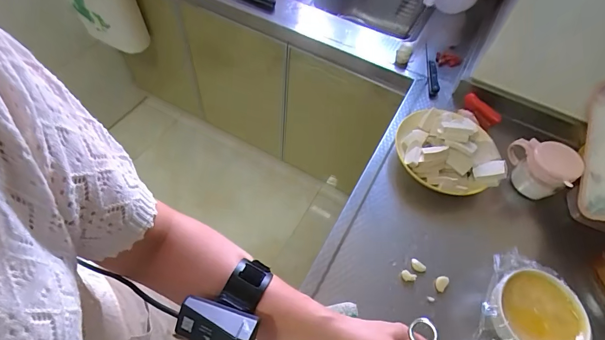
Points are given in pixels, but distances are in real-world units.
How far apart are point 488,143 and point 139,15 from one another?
116.9 cm

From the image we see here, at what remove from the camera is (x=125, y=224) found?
295 mm

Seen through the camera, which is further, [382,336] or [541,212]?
[541,212]

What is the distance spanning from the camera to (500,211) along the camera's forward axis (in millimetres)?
706

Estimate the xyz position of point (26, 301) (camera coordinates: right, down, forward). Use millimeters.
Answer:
(-162, 77, 206)

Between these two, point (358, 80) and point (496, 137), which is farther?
point (358, 80)

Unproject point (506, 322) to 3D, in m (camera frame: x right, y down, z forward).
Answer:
(0.280, 0.210, 0.481)

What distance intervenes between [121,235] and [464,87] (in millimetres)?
755

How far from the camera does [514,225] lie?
0.695 m

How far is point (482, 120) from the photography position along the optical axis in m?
0.727

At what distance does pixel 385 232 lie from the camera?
617 mm

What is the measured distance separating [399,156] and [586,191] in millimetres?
320

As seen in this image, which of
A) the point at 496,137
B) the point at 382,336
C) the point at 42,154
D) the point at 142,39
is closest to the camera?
the point at 42,154

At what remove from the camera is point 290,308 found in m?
0.328

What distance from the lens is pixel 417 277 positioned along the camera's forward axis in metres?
0.576

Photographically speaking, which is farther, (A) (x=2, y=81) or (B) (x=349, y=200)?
(B) (x=349, y=200)

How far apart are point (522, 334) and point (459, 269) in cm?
13.7

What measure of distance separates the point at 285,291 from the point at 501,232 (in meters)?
0.550

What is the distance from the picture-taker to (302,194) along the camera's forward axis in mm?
1568

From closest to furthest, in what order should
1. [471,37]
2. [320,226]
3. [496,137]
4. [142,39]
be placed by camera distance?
1. [496,137]
2. [471,37]
3. [142,39]
4. [320,226]

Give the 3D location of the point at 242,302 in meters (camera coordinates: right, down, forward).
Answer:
(-0.055, 0.121, 0.321)

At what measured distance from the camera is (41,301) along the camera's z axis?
0.215 metres

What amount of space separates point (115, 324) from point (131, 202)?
16.6 centimetres
